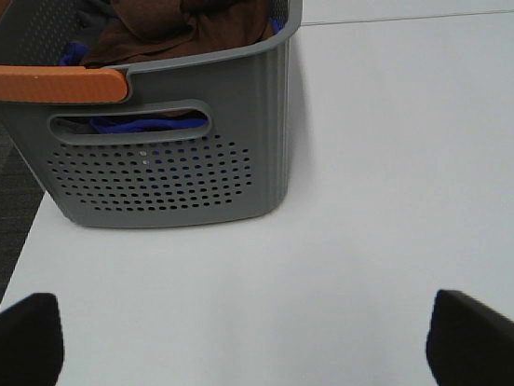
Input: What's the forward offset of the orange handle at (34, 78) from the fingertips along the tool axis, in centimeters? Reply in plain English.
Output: I'd say 21.3 cm.
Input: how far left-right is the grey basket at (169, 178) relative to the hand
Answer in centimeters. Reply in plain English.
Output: Just about 6.1 cm left.
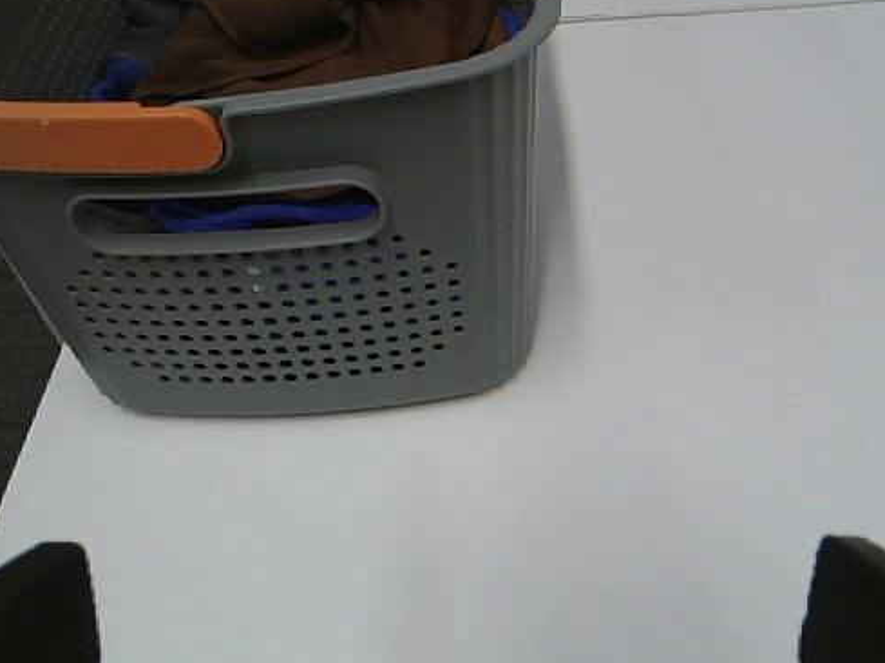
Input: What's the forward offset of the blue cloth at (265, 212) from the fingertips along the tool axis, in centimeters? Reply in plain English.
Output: I'd say 25.1 cm.
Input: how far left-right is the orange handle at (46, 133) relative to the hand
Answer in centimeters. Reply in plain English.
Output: Just about 13.4 cm left.
